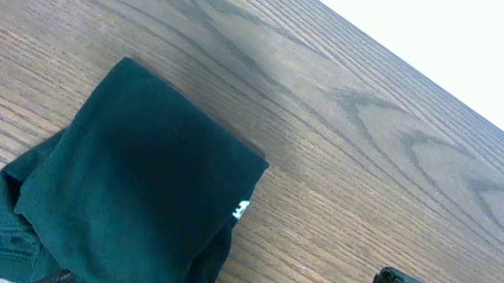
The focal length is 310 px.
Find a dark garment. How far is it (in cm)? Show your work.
Pixel: (111, 204)
Endpoints: (21, 156), (230, 242)
Size in pixels = sqrt((230 - 21)^2 + (242 - 156)^2) = 226 px
Actual size ≈ 16.9 cm
Depth = focal length * actual size / size in pixels = 310 * 16.9 / 226 = 23.2 cm
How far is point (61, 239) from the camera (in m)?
0.204
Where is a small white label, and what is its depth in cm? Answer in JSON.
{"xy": [244, 203], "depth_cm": 26.6}
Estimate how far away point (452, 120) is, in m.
0.387
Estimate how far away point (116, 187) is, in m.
0.222
